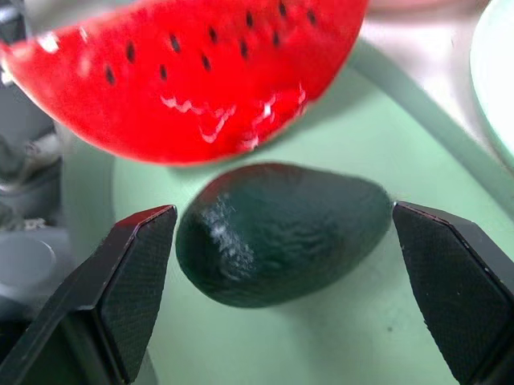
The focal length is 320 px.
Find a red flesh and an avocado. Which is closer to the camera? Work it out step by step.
Red flesh: at (173, 107), depth ≈ 14.0 cm
Avocado: at (274, 232), depth ≈ 9.6 cm
Compare the depths: 9.6 < 14.0
Closer: avocado
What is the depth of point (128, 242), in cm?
6.9
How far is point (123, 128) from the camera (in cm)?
13.6
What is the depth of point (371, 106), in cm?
18.0
